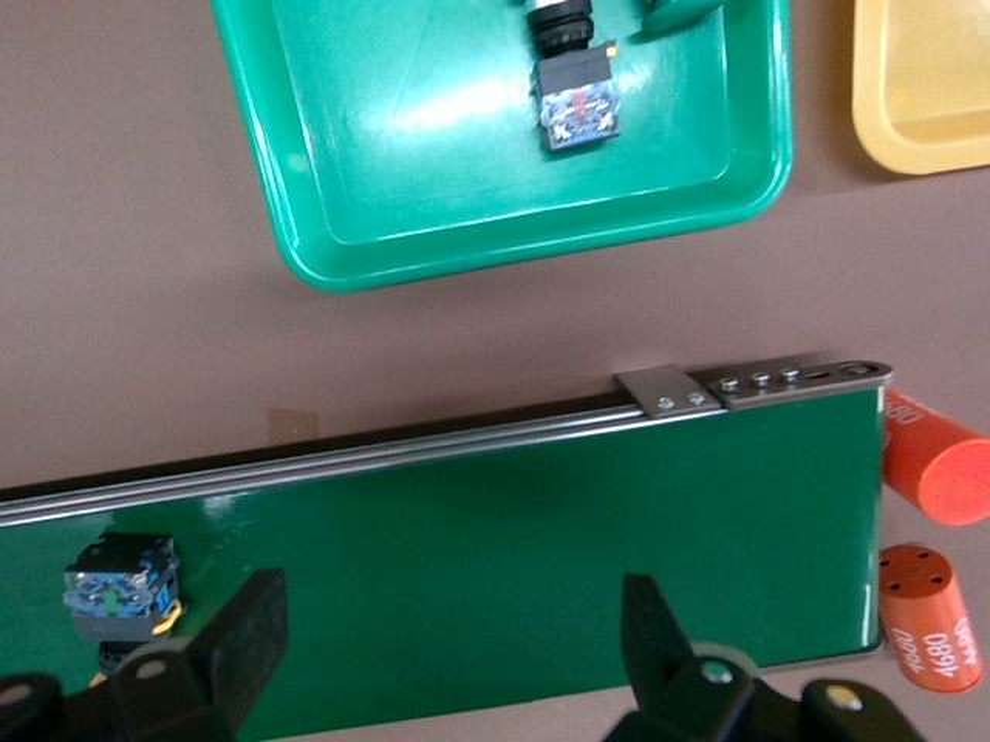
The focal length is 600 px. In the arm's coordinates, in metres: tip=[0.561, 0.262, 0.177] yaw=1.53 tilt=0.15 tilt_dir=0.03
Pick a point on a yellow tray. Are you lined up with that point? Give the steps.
Yellow tray: at (922, 50)
Spot straight below the gripper: (470, 424)
Offset right in the picture ≈ 0.227 m
Offset up in the picture ≈ 0.175 m
Picture right, in the arm's axes = (cos(yaw), sin(yaw)) = (cos(1.53), sin(1.53)) = (0.041, 0.999)
Picture up, in the arm's axes = (-sin(yaw), cos(yaw)) = (-0.999, 0.041)
Move = offset right * picture right + offset up * picture up = 0.227 * (0.041, 0.999) + 0.175 * (-0.999, 0.041) = (-0.166, 0.234) m
Goal = tip + move = (0.561, 0.262) + (-0.166, 0.234) = (0.395, 0.496) m
Length of the move = sqrt((-0.166)^2 + 0.234^2) = 0.287 m
Lined up (within 0.02 m)? 0.287 >= 0.02, so no
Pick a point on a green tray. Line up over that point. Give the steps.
Green tray: at (407, 169)
Spot straight below the gripper: (470, 424)
Offset right in the picture ≈ -0.030 m
Offset up in the picture ≈ 0.122 m
Picture right, in the arm's axes = (cos(yaw), sin(yaw)) = (cos(1.53), sin(1.53)) = (0.041, 0.999)
Picture up, in the arm's axes = (-sin(yaw), cos(yaw)) = (-0.999, 0.041)
Move = offset right * picture right + offset up * picture up = -0.030 * (0.041, 0.999) + 0.122 * (-0.999, 0.041) = (-0.123, -0.025) m
Goal = tip + move = (0.561, 0.262) + (-0.123, -0.025) = (0.438, 0.237) m
Length of the move = sqrt((-0.123)^2 + (-0.025)^2) = 0.126 m
Already lined up (within 0.02 m)? 0.126 >= 0.02, so no
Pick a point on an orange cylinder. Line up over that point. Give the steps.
Orange cylinder: at (922, 609)
Spot straight below the gripper: (470, 424)
Offset right in the picture ≈ 0.265 m
Offset up in the picture ≈ -0.131 m
Picture right, in the arm's axes = (cos(yaw), sin(yaw)) = (cos(1.53), sin(1.53)) = (0.041, 0.999)
Picture up, in the arm's axes = (-sin(yaw), cos(yaw)) = (-0.999, 0.041)
Move = offset right * picture right + offset up * picture up = 0.265 * (0.041, 0.999) + (-0.131) * (-0.999, 0.041) = (0.142, 0.259) m
Goal = tip + move = (0.561, 0.262) + (0.142, 0.259) = (0.703, 0.521) m
Length of the move = sqrt(0.142^2 + 0.259^2) = 0.295 m
Already lined up (within 0.02 m)? 0.295 >= 0.02, so no
